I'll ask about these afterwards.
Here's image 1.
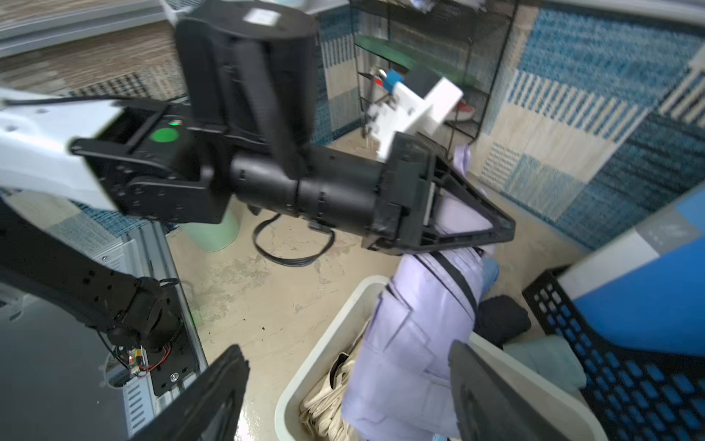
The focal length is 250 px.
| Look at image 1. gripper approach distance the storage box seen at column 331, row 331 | 16 cm |
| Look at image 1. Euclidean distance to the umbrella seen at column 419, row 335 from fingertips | 9 cm |
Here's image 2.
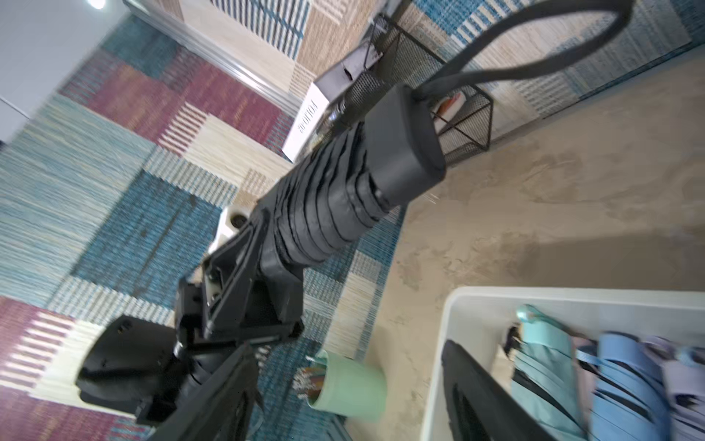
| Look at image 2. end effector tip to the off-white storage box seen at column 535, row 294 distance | 25 cm |
